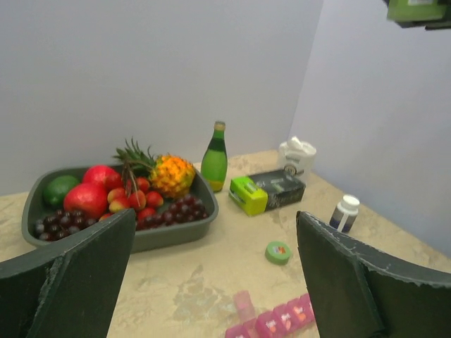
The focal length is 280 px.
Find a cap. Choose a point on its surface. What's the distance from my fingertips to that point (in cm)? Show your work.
Where the fingertips would meet: pixel (214, 216), depth ≈ 14.8 cm
Cap: pixel (277, 253), depth ≈ 54.9 cm
Ahead = object depth - fingertip depth = 54.9 - 14.8 = 40.1 cm
Right of the fingertips ≈ 10.4 cm
Down from the fingertips ≈ 14.0 cm
Distance = sqrt(ahead^2 + right^2 + down^2) = sqrt(40.1^2 + 10.4^2 + 14.0^2) = 43.7 cm
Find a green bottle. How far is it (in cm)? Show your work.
Pixel: (213, 168)
Edges: (204, 156), (226, 156)
Span in pixels = 226 - 204 = 22 px
Real span ≈ 5.7 cm
Depth = focal length * real span / span in pixels = 280 * 5.7 / 22 = 72.5 cm
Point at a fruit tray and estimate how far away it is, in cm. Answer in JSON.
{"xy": [177, 234], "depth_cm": 51.9}
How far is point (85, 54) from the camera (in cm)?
56.5
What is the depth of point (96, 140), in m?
0.661
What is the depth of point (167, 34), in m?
0.637
